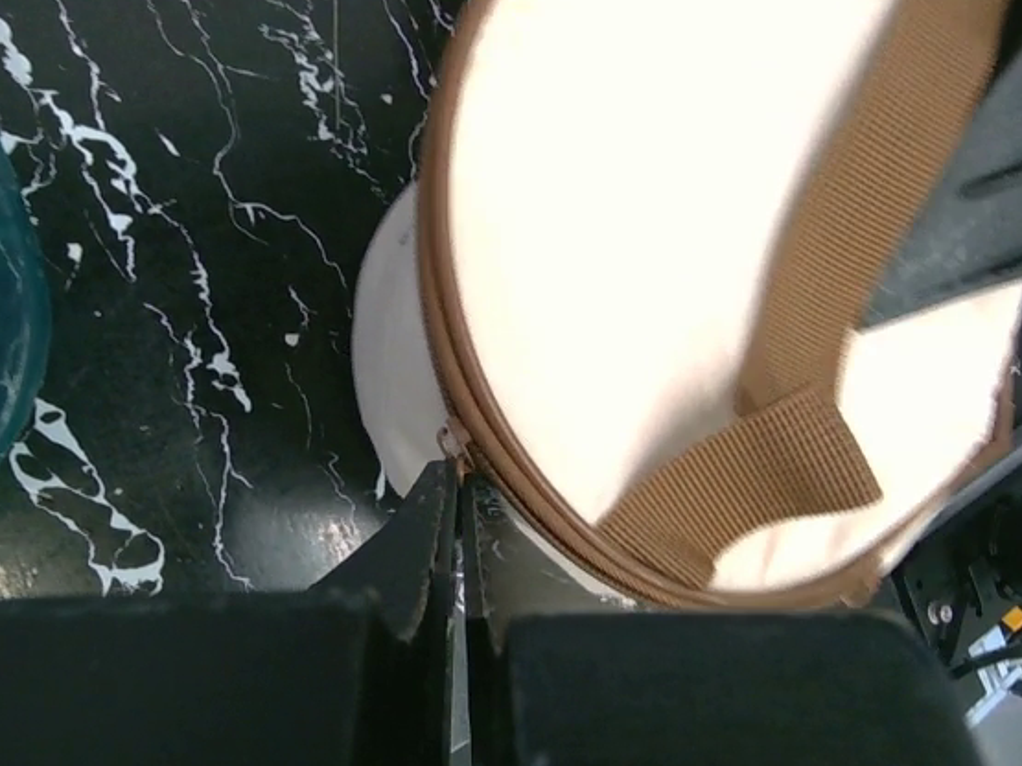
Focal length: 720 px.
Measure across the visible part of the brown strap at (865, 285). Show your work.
Physical span ≈ 13.8 cm
Endpoints: (698, 586), (995, 52)
Span in pixels = √((995 - 698)² + (586 - 52)²) = 611 px
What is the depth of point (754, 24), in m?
0.157
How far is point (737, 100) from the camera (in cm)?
15.8
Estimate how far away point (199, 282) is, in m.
0.298
